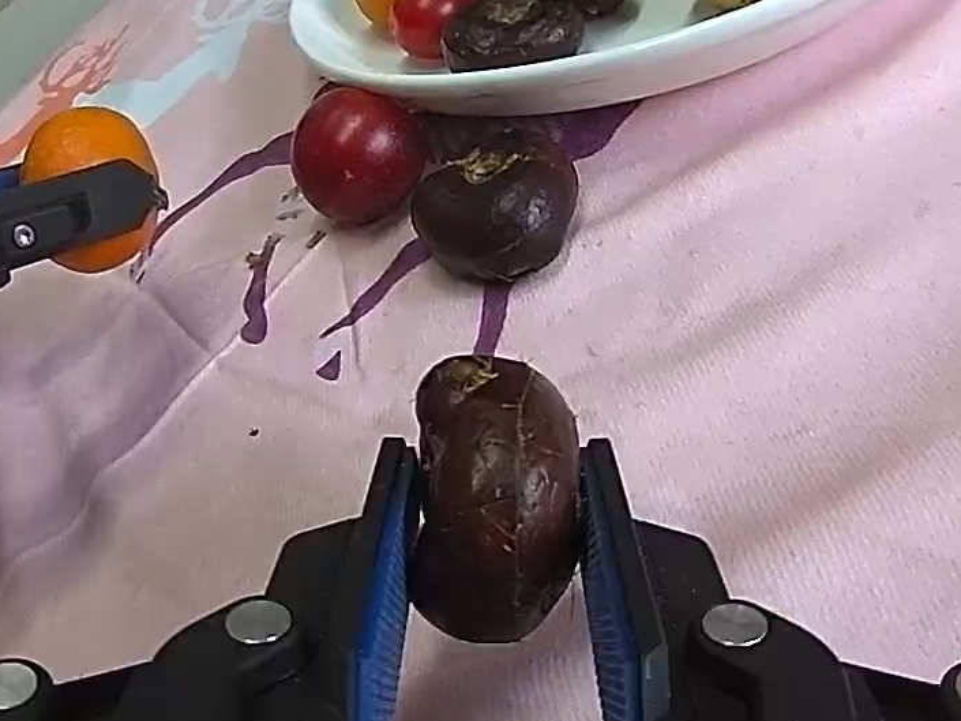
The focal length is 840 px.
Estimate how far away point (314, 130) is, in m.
0.233
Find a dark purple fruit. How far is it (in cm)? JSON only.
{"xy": [496, 545], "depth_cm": 10.3}
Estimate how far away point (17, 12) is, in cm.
120.6
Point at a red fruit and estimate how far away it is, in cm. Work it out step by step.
Position in the image: (360, 145)
Edge pixels: (326, 216), (385, 98)
Size in the image = √((385 − 326)² + (216 − 98)²) = 132 px
Real size ≈ 3.8 cm
Distance from the camera = focal length × real size / size in the image = 840 × 3.8 / 132 = 24.2 cm
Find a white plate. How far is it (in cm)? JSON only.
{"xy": [664, 40], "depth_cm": 19.4}
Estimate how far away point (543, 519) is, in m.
0.104
